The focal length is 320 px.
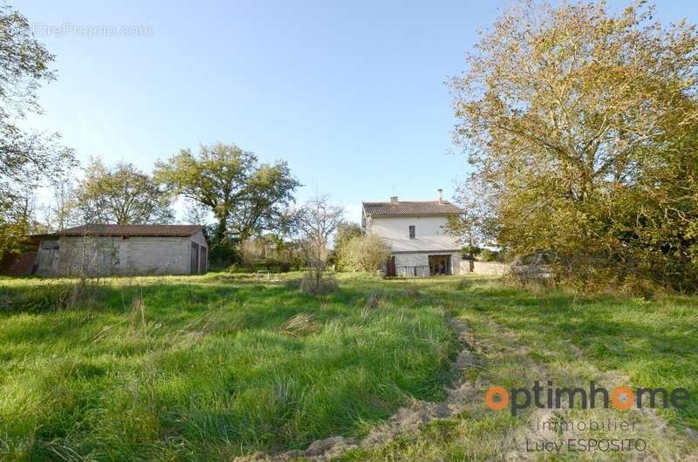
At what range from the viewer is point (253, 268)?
27.7 metres

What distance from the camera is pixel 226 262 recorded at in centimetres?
3200

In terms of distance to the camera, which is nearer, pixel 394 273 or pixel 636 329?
pixel 636 329

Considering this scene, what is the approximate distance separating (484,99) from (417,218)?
19254 millimetres

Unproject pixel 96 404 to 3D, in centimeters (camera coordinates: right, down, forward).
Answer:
(-260, 179, 327)

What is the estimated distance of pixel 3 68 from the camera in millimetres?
9398

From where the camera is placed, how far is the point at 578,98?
9.30 m

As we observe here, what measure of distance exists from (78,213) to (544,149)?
30.1 m

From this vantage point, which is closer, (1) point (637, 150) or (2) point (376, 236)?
(1) point (637, 150)

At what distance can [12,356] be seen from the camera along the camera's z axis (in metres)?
4.77

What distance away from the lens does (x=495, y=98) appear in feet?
33.9

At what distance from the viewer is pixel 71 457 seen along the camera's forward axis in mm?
2559

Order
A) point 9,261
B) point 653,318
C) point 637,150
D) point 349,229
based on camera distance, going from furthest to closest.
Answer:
point 349,229
point 9,261
point 637,150
point 653,318

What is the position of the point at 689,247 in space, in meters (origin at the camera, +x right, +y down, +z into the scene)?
(8.70, 0.43, 8.10)

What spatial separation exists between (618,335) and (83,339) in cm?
924

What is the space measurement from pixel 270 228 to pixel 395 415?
109 ft

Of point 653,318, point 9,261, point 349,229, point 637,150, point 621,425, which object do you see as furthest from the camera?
point 349,229

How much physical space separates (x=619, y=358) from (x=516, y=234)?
658cm

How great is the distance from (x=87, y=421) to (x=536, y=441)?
4059 millimetres

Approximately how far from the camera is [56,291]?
8.42 metres

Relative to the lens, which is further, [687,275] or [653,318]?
[687,275]

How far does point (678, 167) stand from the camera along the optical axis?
8.14 m

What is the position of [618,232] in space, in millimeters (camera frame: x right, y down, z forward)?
(7970, 39, 9398)
